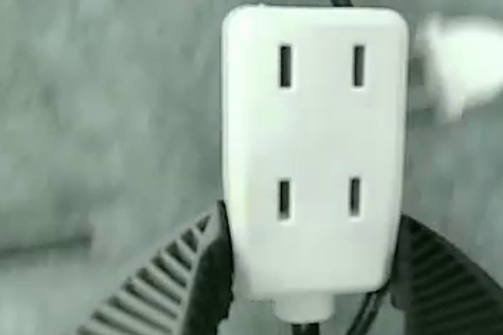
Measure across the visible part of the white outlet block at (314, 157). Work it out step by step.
True size ≈ 5.5 cm
Edge pixels: (314, 7), (314, 321)
Size in the image = 321 - 7 = 314 px
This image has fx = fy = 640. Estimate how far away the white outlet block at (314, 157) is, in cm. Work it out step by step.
Distance = focal length × true size / size in the image = 640 × 5.5 / 314 = 11.2 cm
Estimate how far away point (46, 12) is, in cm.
15.4
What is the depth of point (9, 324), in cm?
14.8
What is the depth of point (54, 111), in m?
0.153
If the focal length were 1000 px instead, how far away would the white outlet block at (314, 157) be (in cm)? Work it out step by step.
Distance = focal length × true size / size in the image = 1000 × 5.5 / 314 = 17.5 cm
